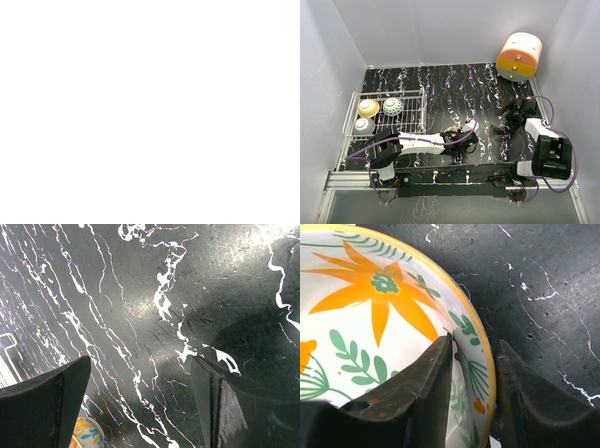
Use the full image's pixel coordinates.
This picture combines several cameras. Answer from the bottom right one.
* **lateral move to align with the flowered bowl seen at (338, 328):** 7.2 cm left
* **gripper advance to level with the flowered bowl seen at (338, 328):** 2.3 cm
